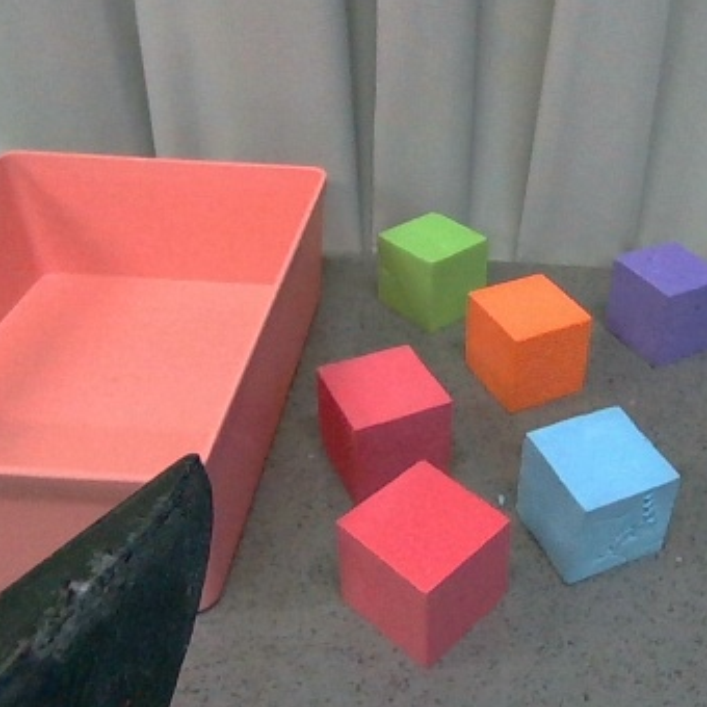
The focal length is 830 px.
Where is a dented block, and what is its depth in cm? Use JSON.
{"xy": [423, 547], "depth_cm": 37.5}
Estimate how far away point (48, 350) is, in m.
0.58
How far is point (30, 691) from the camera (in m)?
0.07
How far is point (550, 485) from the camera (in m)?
0.43
